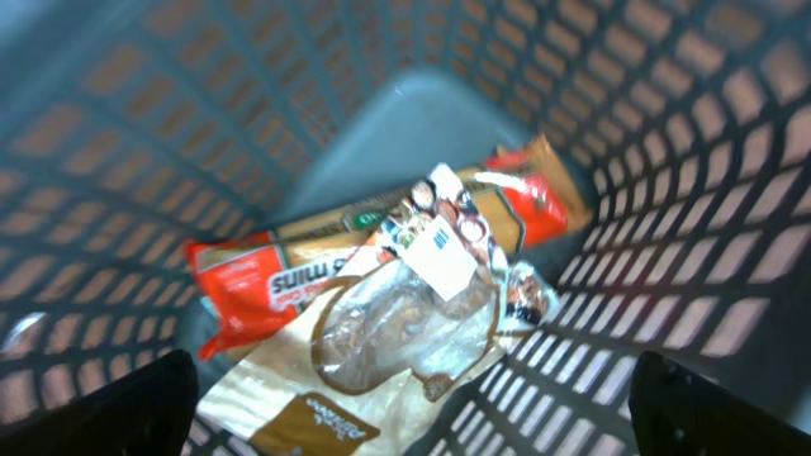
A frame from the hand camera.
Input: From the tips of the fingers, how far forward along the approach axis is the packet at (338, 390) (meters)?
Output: 0.135 meters
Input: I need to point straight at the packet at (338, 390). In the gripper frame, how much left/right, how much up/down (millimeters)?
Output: left by 47 millimeters / down by 152 millimeters
